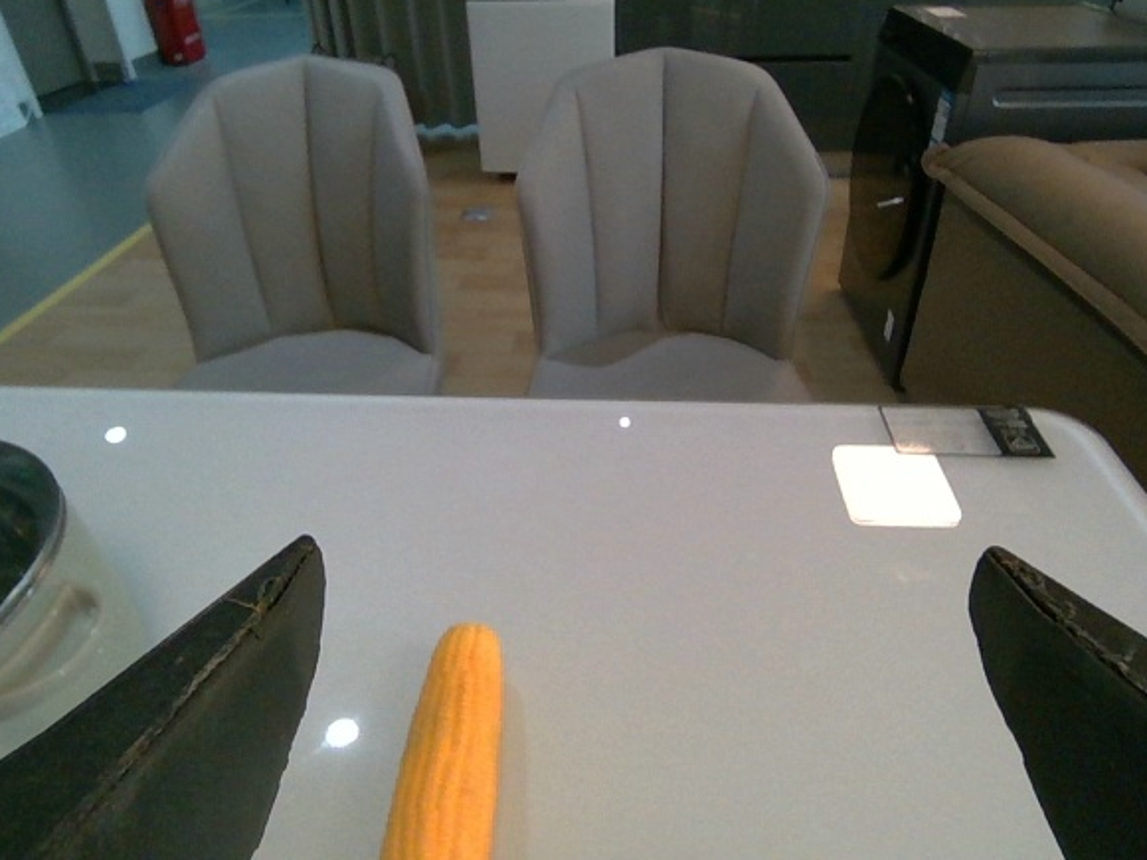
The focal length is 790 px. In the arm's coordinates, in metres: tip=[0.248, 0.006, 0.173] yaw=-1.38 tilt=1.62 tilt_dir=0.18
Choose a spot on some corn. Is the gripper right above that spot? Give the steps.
Corn: at (447, 742)
Going straight down, the gripper lands: below the image
Offset right in the image ≈ -0.082 m
Offset up in the image ≈ 0.188 m
Image right, in the arm's axes = (cos(yaw), sin(yaw)) = (cos(-1.38), sin(-1.38)) = (0.190, -0.982)
Image up, in the arm's axes = (-sin(yaw), cos(yaw)) = (0.982, 0.190)
Move = offset right × image right + offset up × image up = -0.082 × (0.190, -0.982) + 0.188 × (0.982, 0.190) = (0.169, 0.116) m
New position = tip + move = (0.248, 0.006) + (0.169, 0.116) = (0.417, 0.122) m
Distance to move = √(0.169² + 0.116²) = 0.205 m
Lined up (within 0.02 m)? 0.205 ≥ 0.02, so no
